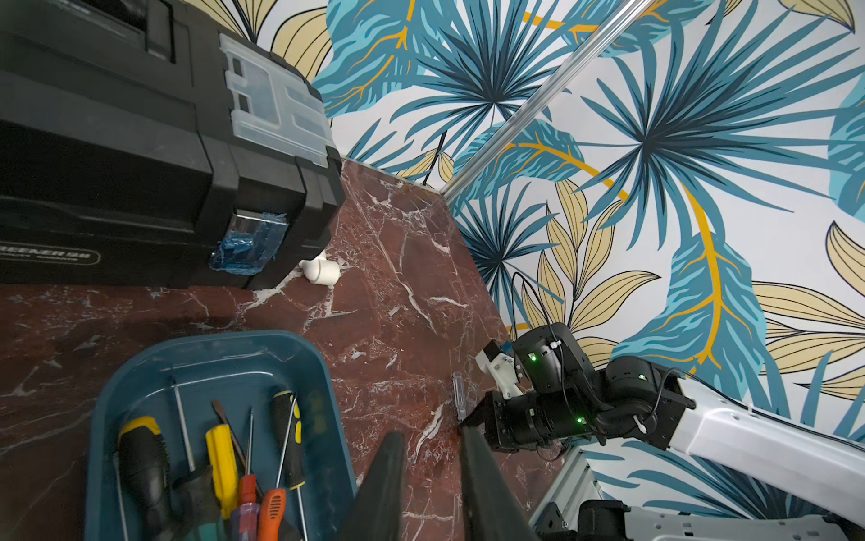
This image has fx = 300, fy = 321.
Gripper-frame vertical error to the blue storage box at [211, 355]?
101 millimeters down.
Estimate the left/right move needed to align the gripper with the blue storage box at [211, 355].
199 millimeters to the left.
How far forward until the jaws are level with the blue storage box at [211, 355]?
Approximately 149 millimeters.
